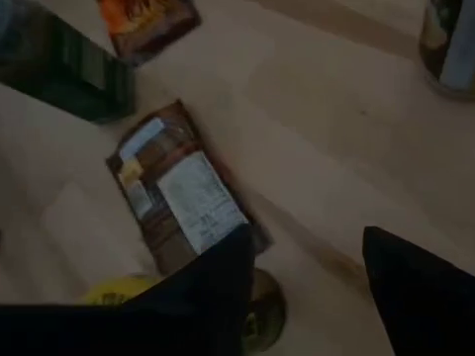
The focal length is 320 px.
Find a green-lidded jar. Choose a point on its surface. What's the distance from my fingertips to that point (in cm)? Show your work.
Where the fingertips would meet: at (312, 234), depth ~ 10.9 cm
Green-lidded jar: at (39, 55), depth ~ 18.2 cm
Ahead = object depth - fingertip depth = 18.2 - 10.9 = 7.3 cm
Right of the fingertips ~ -15.0 cm
Down from the fingertips ~ -9.0 cm
Total distance = sqrt(ahead**2 + right**2 + down**2) = sqrt(7.3**2 + (-15.0)**2 + (-9.0)**2) = 19.0 cm
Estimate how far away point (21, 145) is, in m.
0.30
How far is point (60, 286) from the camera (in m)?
0.25
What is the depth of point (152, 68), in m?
0.27
